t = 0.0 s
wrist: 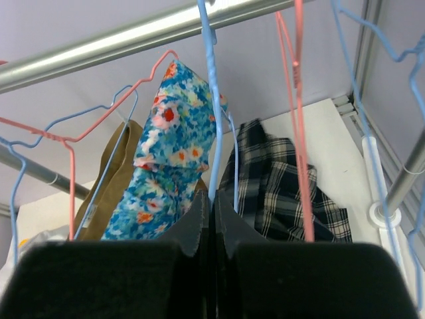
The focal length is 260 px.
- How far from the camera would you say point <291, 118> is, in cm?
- 71.6 cm.
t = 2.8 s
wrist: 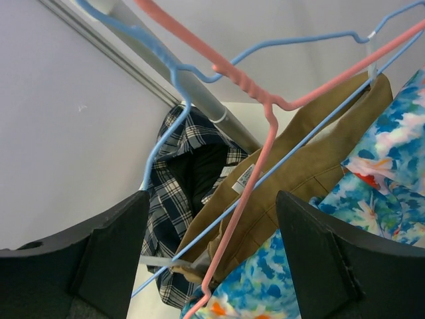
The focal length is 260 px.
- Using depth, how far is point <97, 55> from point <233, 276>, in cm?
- 75.8 cm.
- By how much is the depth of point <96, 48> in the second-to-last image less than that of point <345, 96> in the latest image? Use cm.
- 6.9 cm.
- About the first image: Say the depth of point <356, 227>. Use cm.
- 54.2 cm.
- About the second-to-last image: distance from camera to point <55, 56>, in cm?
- 19.4 cm.
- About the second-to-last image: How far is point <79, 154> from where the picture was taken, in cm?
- 72.8 cm.
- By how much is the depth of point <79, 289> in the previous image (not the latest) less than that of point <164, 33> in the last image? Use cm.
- 56.7 cm.
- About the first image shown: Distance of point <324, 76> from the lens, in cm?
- 63.9 cm.
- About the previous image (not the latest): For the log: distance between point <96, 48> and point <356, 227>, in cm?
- 56.8 cm.
